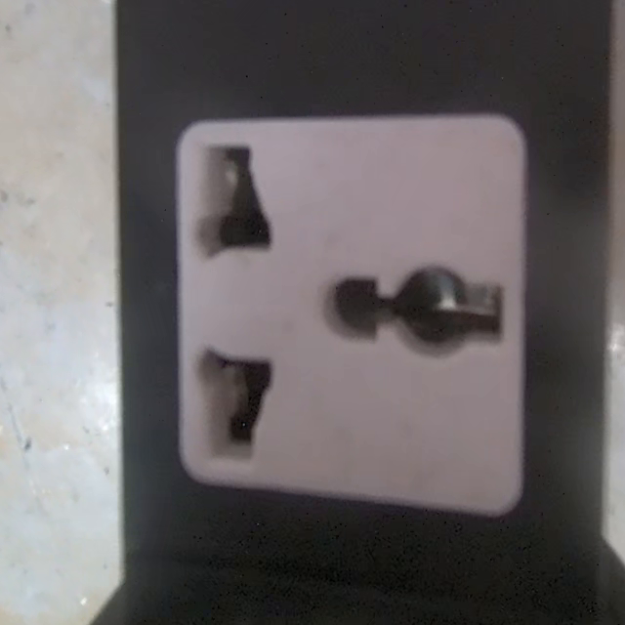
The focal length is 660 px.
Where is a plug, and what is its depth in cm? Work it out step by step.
Location: (291, 272)
Edges: (179, 315), (523, 315)
Span in pixels = 523 - 179 = 344 px
Physical span ≈ 3.4 cm
Distance from the camera = focal length × physical span / span in pixels = 660 × 3.4 / 344 = 6.5 cm
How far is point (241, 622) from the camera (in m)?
0.07
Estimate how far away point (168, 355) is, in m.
0.07
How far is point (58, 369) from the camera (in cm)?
13.8
